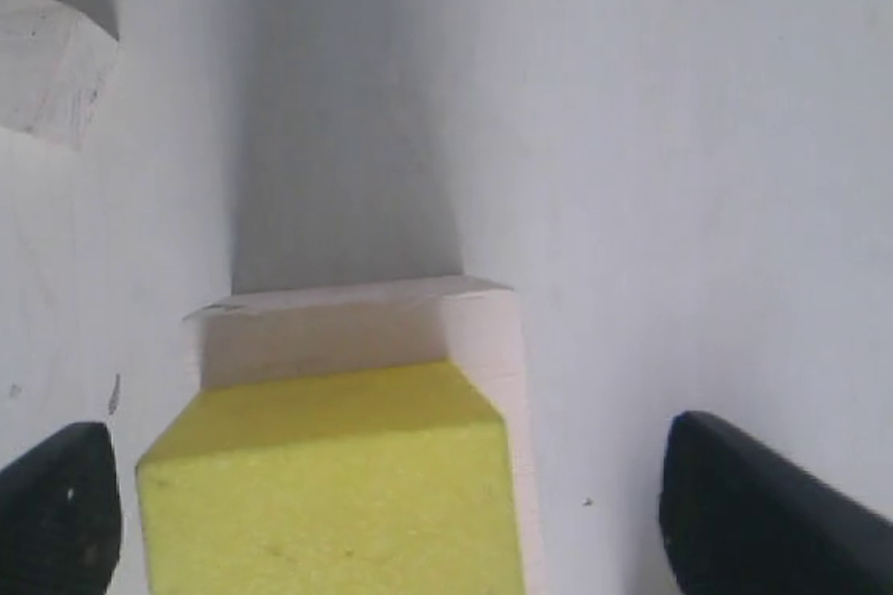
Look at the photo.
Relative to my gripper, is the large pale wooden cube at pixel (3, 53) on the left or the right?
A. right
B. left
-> B.
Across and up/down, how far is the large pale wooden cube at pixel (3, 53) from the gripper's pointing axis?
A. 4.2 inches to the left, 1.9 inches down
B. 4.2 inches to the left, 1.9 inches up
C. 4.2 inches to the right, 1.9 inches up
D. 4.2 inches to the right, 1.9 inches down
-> B.
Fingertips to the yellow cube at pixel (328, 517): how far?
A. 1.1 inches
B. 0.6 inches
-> B.
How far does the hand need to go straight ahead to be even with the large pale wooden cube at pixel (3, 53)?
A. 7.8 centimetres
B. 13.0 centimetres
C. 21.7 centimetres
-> B.
